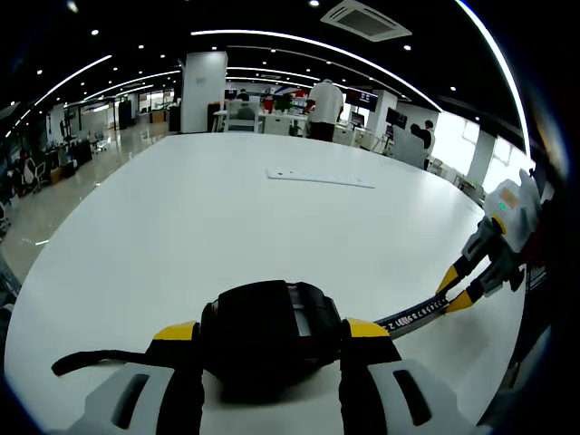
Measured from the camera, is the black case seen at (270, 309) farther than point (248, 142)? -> nope
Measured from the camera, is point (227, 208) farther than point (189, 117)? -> nope
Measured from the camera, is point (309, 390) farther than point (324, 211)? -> nope
